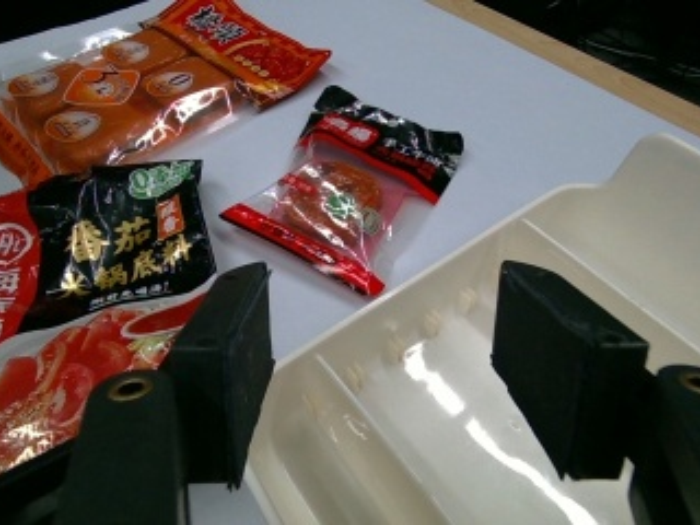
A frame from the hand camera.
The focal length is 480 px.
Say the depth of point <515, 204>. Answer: Approximately 32.0 centimeters.
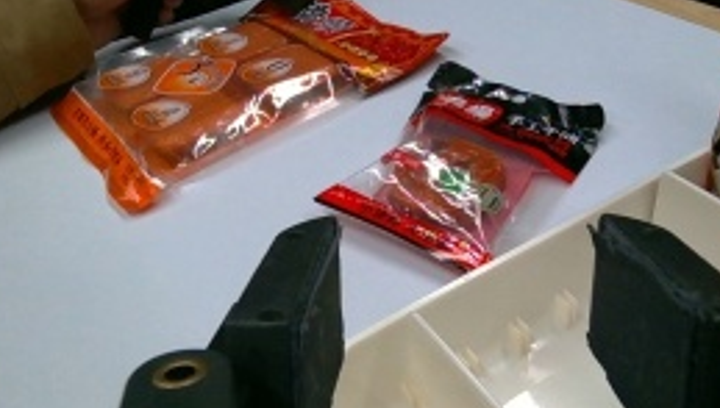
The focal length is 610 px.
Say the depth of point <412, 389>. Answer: Approximately 21.7 centimeters.
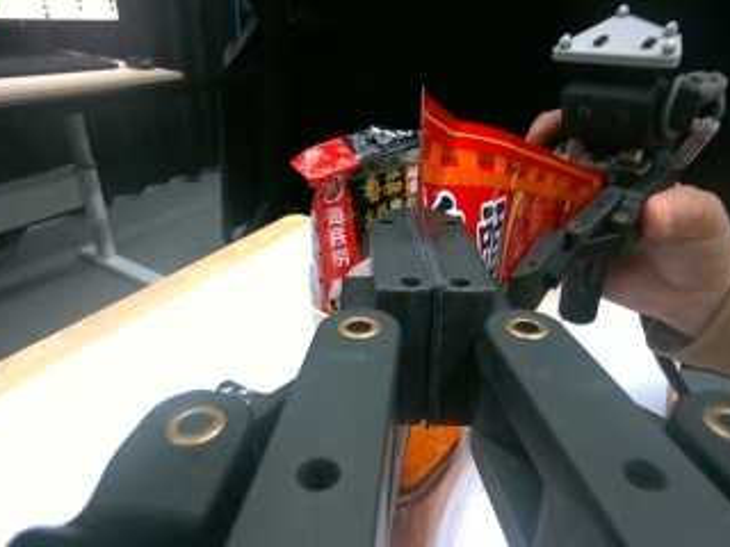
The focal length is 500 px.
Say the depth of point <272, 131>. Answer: Approximately 155.9 centimeters.
